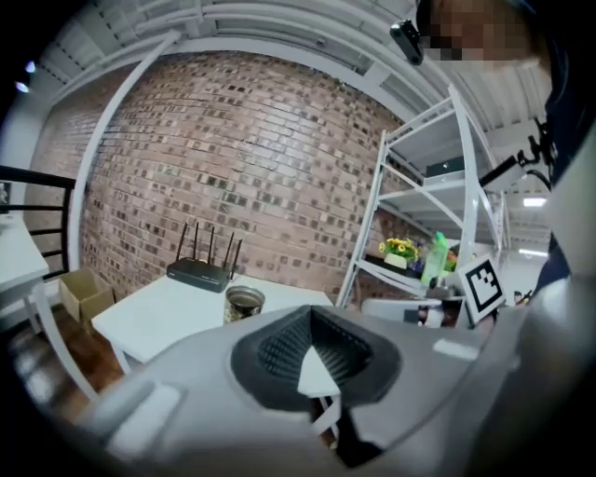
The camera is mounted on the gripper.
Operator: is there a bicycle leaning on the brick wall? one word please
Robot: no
Operator: What is the distance between the camera and the point at (277, 148)? [inches] A rough figure will do. Number only.
Robot: 28
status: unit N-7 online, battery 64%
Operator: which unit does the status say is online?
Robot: the unit that's online is N-7.
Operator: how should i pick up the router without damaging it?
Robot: hold it by the body, not the antennas
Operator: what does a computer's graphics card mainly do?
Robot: renders images for the screen
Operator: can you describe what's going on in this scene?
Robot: it's a fisheye view of a room with a brick wall, a white table and a white metal shelf. a black router and a round container sit on the table, and the shelf holds flowers and a green bottle. a person with a blurred face is partly visible at the upper right.
Operator: How much distance separates the camera from the point at (392, 305)? [inches] A rough figure will do. Number only.
Robot: 5
Operator: What's the camera depth reading for the cup at (243, 303)? [inches] A rough figure will do. Number only.
Robot: 9
